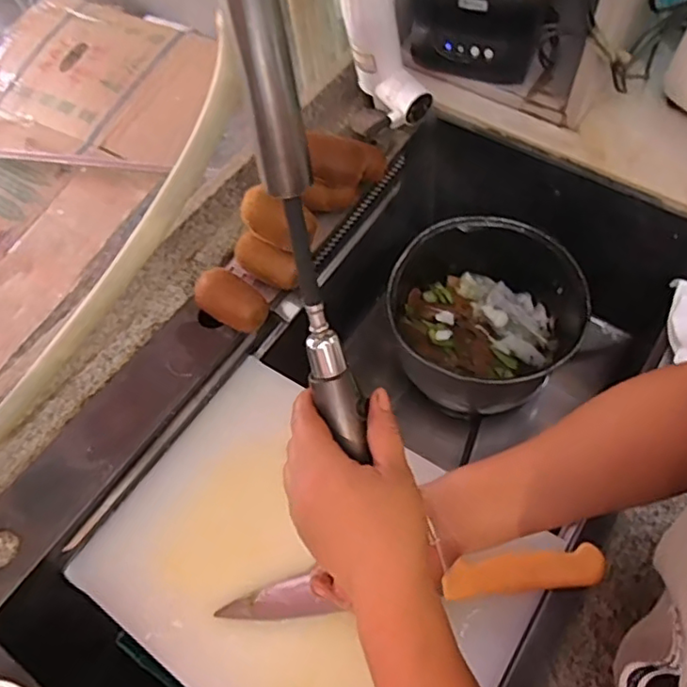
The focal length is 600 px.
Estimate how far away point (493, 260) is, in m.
0.708
